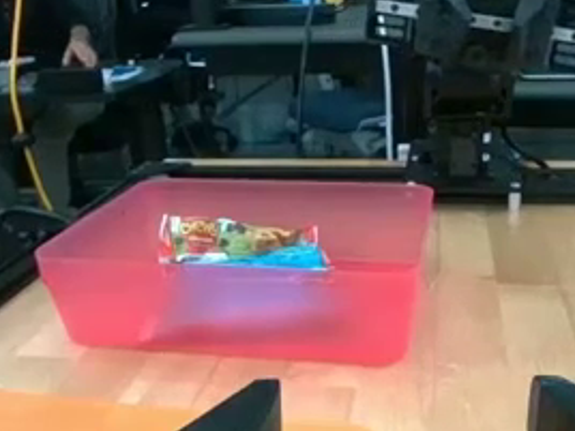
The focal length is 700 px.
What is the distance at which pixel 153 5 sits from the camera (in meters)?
3.227

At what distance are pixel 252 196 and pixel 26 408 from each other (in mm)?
337

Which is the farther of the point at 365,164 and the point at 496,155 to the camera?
the point at 365,164

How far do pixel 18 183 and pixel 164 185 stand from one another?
71.15 inches

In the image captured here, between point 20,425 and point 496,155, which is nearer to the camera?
point 20,425

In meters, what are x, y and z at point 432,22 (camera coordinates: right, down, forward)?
(0.110, -0.145, 0.535)

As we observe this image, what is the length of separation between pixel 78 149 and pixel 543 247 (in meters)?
2.118

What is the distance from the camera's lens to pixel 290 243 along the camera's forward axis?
0.582 m

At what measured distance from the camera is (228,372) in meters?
0.444

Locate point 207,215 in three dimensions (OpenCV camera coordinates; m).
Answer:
(-0.070, 0.001, 0.624)

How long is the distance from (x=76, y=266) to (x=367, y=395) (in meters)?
0.206

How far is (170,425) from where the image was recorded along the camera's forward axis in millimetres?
287

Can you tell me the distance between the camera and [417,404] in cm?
39.1

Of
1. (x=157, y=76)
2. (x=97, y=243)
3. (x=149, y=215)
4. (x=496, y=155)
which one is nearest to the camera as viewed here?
(x=97, y=243)

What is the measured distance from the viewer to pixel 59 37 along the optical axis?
7.952ft

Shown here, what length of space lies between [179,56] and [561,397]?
1.115 meters

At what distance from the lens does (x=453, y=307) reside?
1.673 feet

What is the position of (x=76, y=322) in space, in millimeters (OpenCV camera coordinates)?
(-143, 74, 480)

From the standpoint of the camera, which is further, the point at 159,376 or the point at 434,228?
the point at 434,228

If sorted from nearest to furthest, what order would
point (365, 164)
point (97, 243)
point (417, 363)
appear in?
point (417, 363), point (97, 243), point (365, 164)

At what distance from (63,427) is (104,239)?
10.14 inches

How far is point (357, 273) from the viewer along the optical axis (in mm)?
413

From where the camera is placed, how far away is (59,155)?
2245 millimetres
